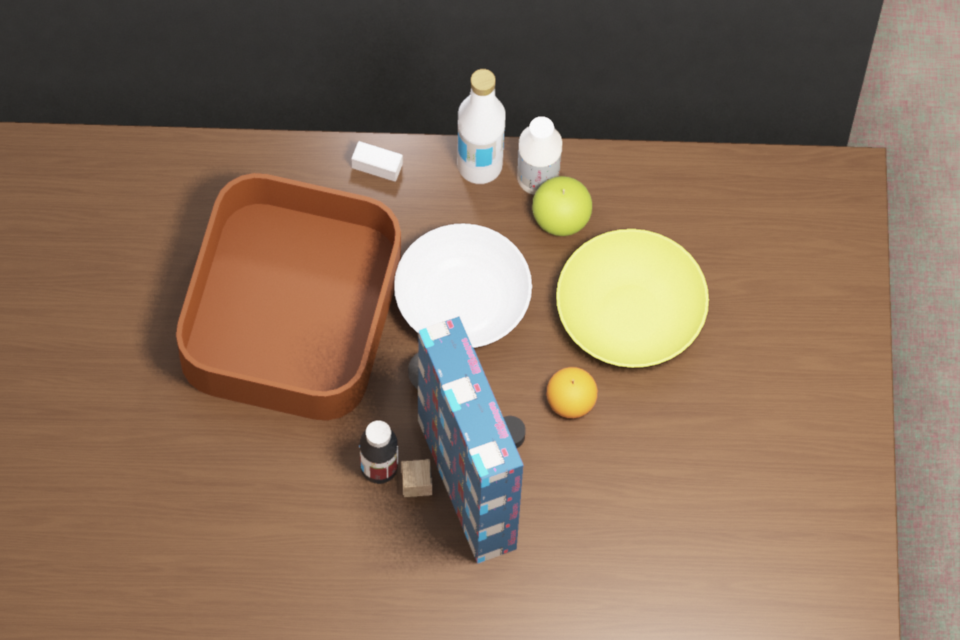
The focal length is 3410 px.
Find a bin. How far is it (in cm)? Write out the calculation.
Position in the image: (289, 296)
Opposite edges: (262, 407), (313, 185)
Span in pixels = √((313 - 262)² + (407 - 185)²) = 228 px
Actual span ≈ 30.0 cm
Depth = focal length × actual span / span in pixels = 3410 × 30.0 / 228 = 448.7 cm
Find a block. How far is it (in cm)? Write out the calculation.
Position in the image: (377, 161)
Opposite edges: (353, 154), (400, 168)
Span in pixels = √((400 - 353)² + (168 - 154)²) = 49 px
Actual span ≈ 6.5 cm
Depth = focal length × actual span / span in pixels = 3410 × 6.5 / 49 = 452.3 cm
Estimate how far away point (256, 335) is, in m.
4.396
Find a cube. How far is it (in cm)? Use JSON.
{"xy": [416, 478], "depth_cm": 428.3}
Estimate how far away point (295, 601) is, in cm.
425.0
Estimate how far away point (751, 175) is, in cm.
450.9
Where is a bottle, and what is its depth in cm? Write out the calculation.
Position in the image: (538, 155)
Opposite edges: (518, 154), (560, 157)
Span in pixels = √((560 - 518)² + (157 - 154)²) = 42 px
Actual span ≈ 5.4 cm
Depth = focal length × actual span / span in pixels = 3410 × 5.4 / 42 = 438.4 cm
